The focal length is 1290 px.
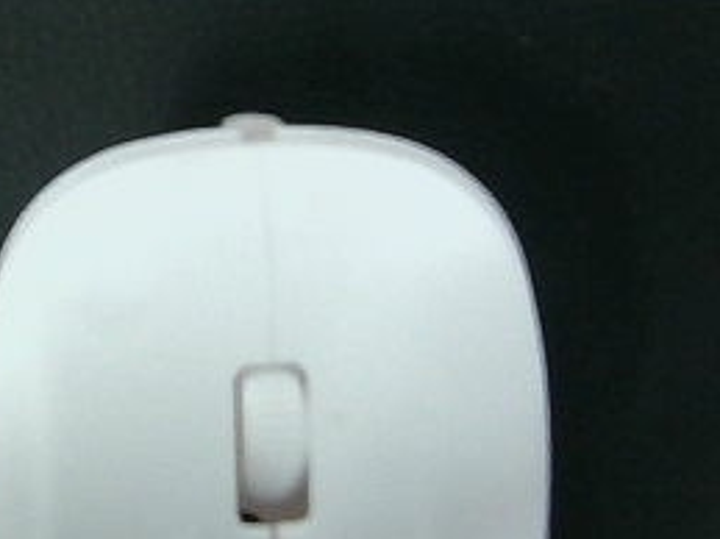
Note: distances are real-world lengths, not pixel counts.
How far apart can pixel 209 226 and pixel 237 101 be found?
0.102ft

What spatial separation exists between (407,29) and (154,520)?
0.203ft

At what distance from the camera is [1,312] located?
0.12m

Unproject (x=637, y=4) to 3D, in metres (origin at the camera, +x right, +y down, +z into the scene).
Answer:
(0.031, -0.030, 0.151)

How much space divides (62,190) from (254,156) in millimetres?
18

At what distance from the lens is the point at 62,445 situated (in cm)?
12.1

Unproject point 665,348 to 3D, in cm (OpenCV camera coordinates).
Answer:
(3.6, 0.9, 16.4)

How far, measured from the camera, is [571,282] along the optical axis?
16.0 centimetres

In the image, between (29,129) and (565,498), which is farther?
(565,498)

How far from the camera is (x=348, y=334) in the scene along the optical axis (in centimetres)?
12.4

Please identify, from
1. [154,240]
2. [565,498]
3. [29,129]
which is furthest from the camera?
[565,498]

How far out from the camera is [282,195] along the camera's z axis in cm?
12.1

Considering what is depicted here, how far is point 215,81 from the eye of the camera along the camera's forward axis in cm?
14.5

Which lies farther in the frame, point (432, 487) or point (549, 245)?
point (549, 245)

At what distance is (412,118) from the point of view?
0.15 metres

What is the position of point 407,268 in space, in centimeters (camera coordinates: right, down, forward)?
(0.4, 0.0, 12.5)

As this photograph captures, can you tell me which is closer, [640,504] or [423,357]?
[423,357]

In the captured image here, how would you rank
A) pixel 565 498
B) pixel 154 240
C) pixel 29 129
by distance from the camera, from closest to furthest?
pixel 154 240 < pixel 29 129 < pixel 565 498

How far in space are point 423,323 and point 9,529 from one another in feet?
0.15

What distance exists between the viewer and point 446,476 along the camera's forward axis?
0.425ft

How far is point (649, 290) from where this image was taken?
16.2 centimetres

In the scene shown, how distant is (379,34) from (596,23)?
0.02 metres

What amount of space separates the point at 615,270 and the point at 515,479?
0.04 metres
